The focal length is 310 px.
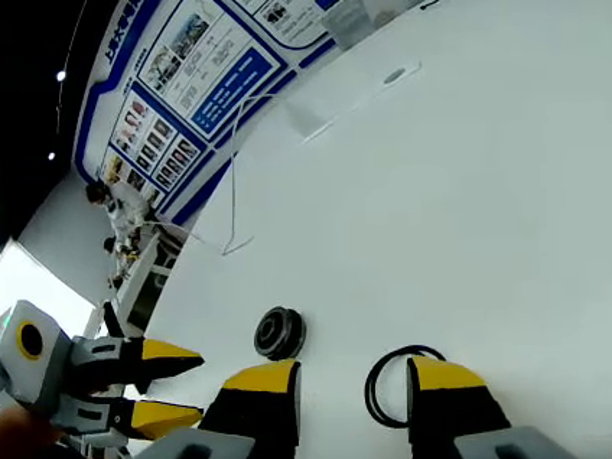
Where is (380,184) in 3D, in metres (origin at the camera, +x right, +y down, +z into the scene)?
(0.066, -0.041, 0.266)

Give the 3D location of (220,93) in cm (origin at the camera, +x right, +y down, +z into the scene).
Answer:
(-78.0, -115.9, 239.0)

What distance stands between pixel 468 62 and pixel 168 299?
2.292ft

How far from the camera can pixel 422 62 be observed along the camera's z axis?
1.232ft

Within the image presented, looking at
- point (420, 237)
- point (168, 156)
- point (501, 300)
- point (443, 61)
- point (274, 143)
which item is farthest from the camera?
point (168, 156)

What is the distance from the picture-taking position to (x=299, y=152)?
20.14 inches

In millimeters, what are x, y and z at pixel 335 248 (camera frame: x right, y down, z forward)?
(25, 17, 259)

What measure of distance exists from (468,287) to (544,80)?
0.629ft

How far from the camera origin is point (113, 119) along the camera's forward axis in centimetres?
279.7

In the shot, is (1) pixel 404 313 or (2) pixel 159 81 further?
(2) pixel 159 81

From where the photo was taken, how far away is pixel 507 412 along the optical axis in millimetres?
89

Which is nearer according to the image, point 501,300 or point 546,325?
point 546,325

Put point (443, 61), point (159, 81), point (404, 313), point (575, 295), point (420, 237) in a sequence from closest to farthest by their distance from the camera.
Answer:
point (575, 295) → point (404, 313) → point (420, 237) → point (443, 61) → point (159, 81)

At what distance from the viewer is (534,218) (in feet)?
0.42

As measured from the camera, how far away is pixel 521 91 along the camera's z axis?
0.19 m

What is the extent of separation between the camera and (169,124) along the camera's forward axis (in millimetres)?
2742

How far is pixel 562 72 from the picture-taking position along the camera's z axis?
15.7 cm

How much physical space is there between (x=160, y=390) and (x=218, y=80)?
2480 millimetres

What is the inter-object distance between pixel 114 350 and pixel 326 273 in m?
0.19

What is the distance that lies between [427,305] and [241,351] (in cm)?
19.2

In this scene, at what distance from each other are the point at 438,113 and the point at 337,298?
0.20 meters

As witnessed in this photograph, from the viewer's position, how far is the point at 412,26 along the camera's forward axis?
56.4cm
